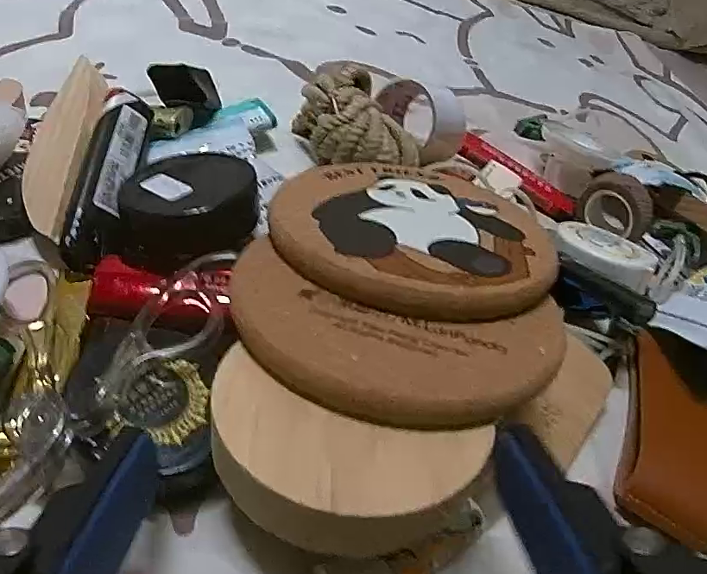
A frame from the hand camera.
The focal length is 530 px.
Pick the farther one: the point at <451, 25> or the point at <91, 19>.
the point at <451, 25>
Okay, how far behind the point at <74, 541> does the point at <252, 276> sit?
0.078 m
Give me the range from the camera to the point at <271, 520>.
0.100 m
Is the point at <47, 293> less than 0.23 m out from the lens?
yes
